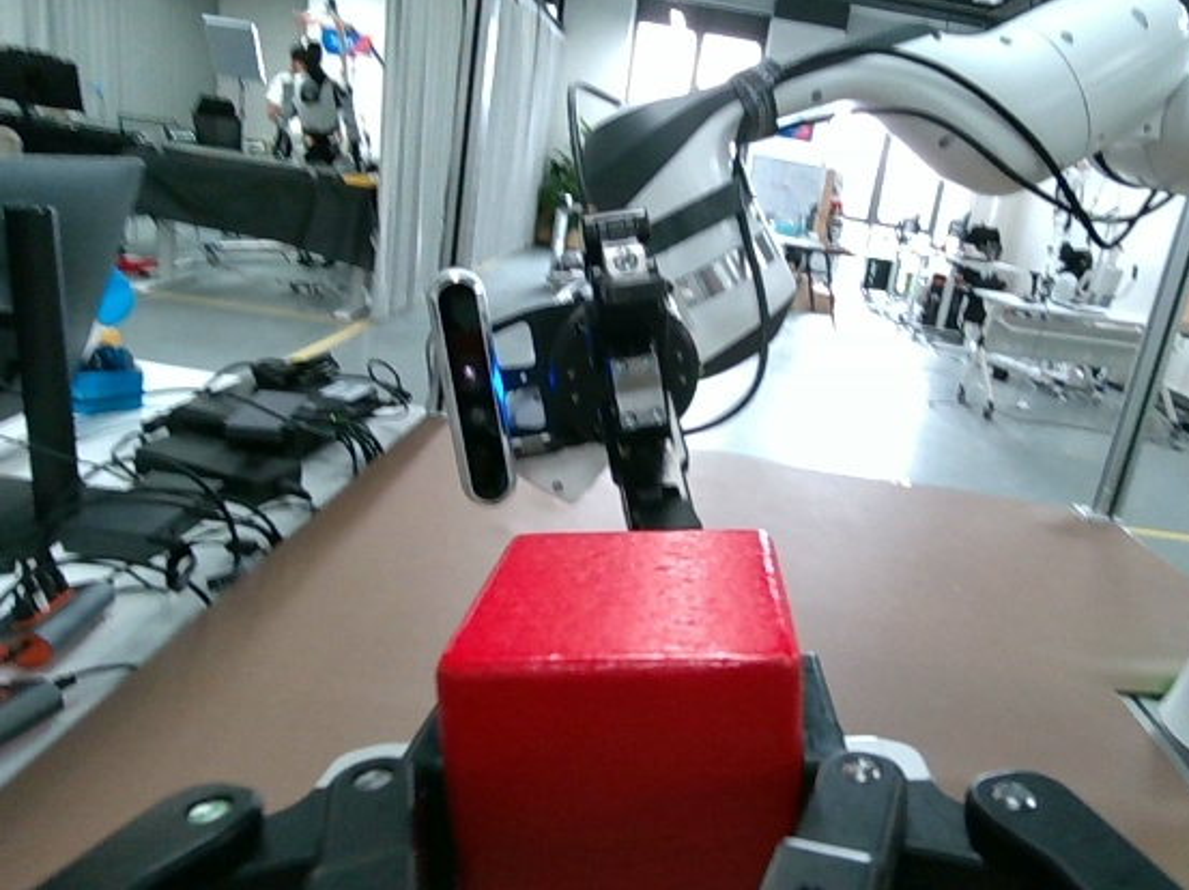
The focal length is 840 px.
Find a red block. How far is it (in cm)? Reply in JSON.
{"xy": [624, 673], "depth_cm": 11.0}
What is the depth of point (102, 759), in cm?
60.4
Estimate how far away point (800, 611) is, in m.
1.00
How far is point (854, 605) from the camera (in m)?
1.04
